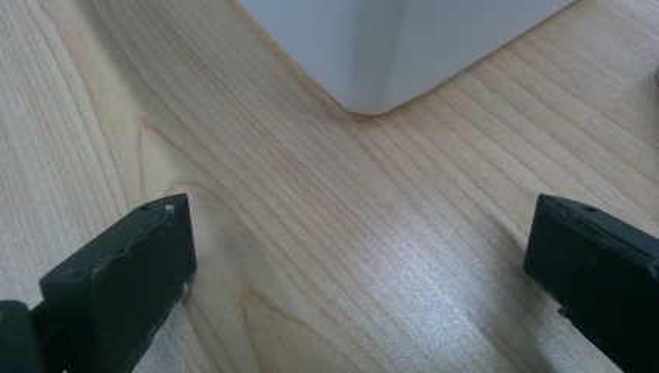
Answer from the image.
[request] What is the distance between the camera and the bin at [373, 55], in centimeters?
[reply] Approximately 8.1 centimetres.
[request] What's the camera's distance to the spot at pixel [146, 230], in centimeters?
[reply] Approximately 6.8 centimetres.
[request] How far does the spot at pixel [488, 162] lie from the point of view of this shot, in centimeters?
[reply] Approximately 11.1 centimetres.
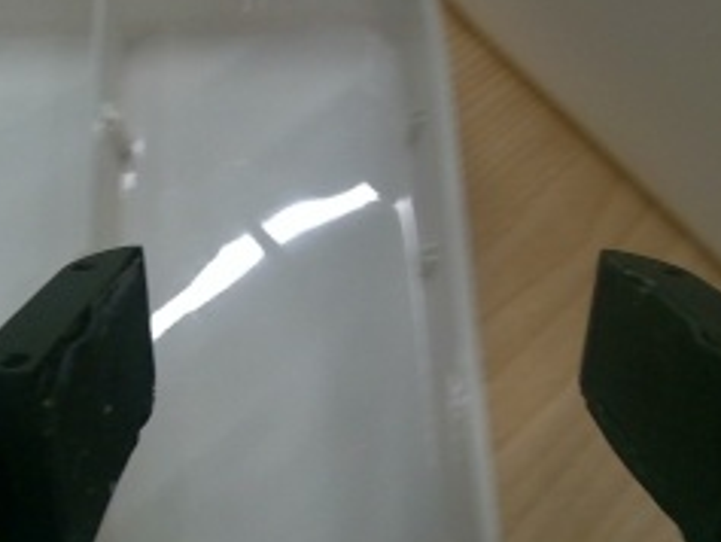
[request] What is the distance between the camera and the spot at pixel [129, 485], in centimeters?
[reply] Approximately 15.6 centimetres.
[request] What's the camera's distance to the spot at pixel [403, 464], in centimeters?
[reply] Approximately 16.4 centimetres.
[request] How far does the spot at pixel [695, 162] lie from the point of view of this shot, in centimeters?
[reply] Approximately 16.4 centimetres.
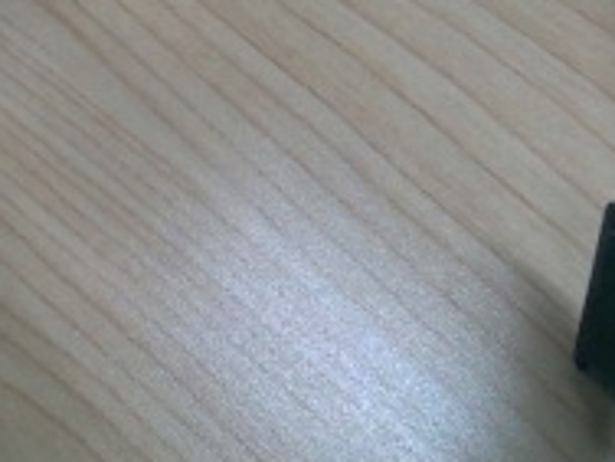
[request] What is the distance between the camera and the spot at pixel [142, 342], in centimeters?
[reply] Approximately 9.6 centimetres.
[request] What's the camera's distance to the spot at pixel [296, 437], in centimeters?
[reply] Approximately 9.5 centimetres.
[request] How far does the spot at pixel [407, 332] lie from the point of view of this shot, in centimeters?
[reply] Approximately 10.3 centimetres.
